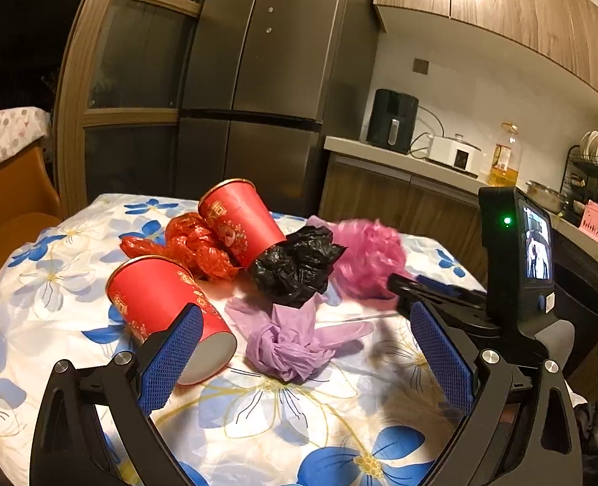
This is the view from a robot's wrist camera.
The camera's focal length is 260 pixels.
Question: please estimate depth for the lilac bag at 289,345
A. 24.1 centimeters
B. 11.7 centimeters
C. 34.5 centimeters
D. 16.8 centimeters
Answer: D

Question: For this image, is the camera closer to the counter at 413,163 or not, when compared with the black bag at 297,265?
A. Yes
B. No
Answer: B

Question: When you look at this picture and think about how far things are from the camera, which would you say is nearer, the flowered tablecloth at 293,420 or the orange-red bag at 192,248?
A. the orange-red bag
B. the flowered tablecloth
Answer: B

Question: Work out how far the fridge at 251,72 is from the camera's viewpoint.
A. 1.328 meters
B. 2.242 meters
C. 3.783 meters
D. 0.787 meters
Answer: D

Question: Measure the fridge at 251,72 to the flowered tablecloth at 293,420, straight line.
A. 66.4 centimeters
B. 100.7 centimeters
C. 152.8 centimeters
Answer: B

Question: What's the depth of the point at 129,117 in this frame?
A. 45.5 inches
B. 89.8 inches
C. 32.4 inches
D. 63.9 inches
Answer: C

